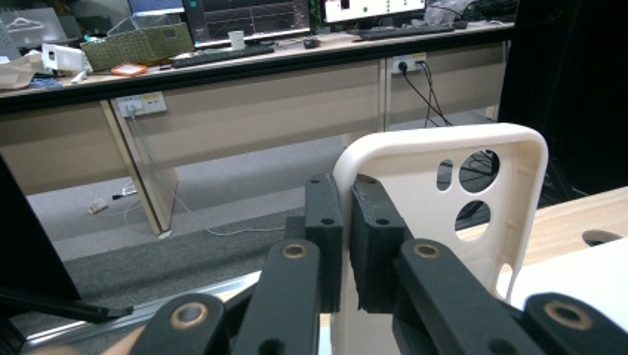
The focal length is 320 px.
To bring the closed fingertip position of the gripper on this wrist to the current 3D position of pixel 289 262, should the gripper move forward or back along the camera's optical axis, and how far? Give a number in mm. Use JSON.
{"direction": "back", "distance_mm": 46}

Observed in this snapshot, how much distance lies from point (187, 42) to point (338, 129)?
858 millimetres

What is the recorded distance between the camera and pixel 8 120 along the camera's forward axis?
1.169m

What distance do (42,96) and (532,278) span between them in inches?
42.98

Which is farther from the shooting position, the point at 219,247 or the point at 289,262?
the point at 219,247

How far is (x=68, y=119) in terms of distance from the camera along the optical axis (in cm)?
123.7

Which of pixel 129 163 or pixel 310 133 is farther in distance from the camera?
pixel 310 133

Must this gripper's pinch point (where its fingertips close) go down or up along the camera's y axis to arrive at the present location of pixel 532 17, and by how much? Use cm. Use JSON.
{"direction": "up", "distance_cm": 56.5}

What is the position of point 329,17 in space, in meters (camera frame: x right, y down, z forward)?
(0.084, -0.860, 1.696)

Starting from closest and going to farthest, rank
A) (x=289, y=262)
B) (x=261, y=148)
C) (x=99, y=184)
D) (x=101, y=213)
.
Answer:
1. (x=289, y=262)
2. (x=261, y=148)
3. (x=101, y=213)
4. (x=99, y=184)

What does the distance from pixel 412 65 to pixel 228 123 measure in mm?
909

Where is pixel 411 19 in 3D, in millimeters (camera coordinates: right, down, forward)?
(548, -899, 1802)

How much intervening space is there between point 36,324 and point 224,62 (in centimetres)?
114.2

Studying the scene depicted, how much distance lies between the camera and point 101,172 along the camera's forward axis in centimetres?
136.7

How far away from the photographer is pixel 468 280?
0.061 m

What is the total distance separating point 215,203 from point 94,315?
0.836 metres

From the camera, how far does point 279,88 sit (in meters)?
1.483

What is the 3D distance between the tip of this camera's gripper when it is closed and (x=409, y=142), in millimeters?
35

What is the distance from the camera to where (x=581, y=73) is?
1.138m

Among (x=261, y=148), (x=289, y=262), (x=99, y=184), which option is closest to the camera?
(x=289, y=262)

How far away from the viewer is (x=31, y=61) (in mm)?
1457

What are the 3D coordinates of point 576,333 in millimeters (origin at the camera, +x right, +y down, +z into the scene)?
(42, 25, 51)

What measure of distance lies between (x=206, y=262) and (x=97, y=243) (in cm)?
62.1

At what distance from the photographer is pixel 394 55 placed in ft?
3.215

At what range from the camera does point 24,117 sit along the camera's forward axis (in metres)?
1.182

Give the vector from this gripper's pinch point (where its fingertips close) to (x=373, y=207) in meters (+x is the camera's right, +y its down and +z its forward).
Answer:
(0.007, 0.000, -0.027)

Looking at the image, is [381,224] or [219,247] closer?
[381,224]
